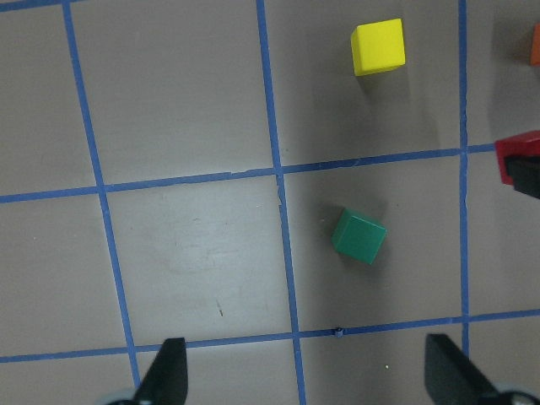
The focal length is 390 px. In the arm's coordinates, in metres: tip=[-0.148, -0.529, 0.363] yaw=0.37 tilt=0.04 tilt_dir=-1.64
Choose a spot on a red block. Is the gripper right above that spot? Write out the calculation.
Red block: at (524, 145)
Going straight down, the gripper lands at: (287, 207)
Offset right in the image ≈ 0.217 m
Offset up in the image ≈ 0.076 m
Image right, in the arm's axes = (cos(yaw), sin(yaw)) = (cos(0.37), sin(0.37)) = (0.932, 0.362)
Image up, in the arm's axes = (-sin(yaw), cos(yaw)) = (-0.362, 0.932)
Move = offset right × image right + offset up × image up = 0.217 × (0.932, 0.362) + 0.076 × (-0.362, 0.932) = (0.175, 0.149) m
Goal = tip + move = (-0.148, -0.529) + (0.175, 0.149) = (0.027, -0.380) m
Length of the move = √(0.175² + 0.149²) = 0.230 m
Lined up (within 0.02 m)? 0.230 ≥ 0.02, so no
